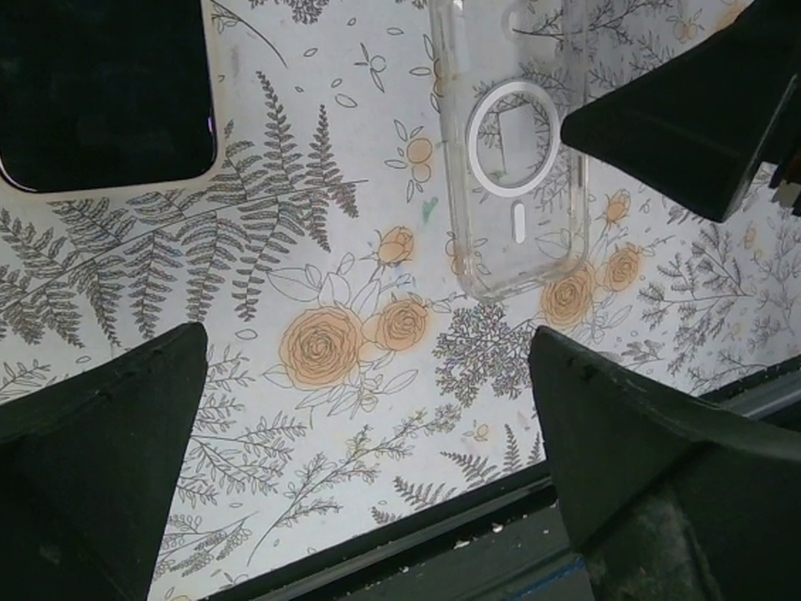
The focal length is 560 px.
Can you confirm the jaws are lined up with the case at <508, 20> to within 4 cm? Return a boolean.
False
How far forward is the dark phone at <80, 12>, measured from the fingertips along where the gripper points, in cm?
Approximately 8.8 cm
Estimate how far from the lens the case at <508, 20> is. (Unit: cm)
Approximately 24.9 cm
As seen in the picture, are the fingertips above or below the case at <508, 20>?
Below
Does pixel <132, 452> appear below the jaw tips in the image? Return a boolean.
True
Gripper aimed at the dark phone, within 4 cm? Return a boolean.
False
